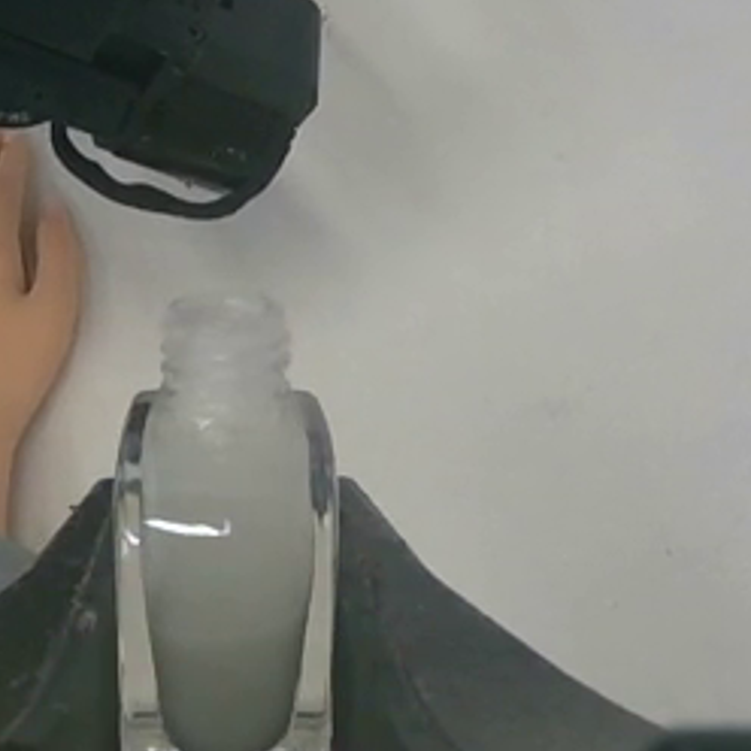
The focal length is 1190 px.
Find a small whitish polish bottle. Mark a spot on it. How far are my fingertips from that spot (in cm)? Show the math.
Where the fingertips would meet: pixel (228, 502), depth ≈ 14.9 cm
Small whitish polish bottle: pixel (225, 476), depth ≈ 11.2 cm
Forward = object depth - fingertip depth = 11.2 - 14.9 = -3.7 cm
Right of the fingertips ≈ 0.0 cm
Down from the fingertips ≈ -0.7 cm
Straight-line distance = sqrt(forward^2 + right^2 + down^2) = sqrt((-3.7)^2 + 0.0^2 + (-0.7)^2) = 3.8 cm
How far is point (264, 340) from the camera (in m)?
0.11
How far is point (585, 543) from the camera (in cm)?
42.3
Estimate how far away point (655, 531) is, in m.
0.42
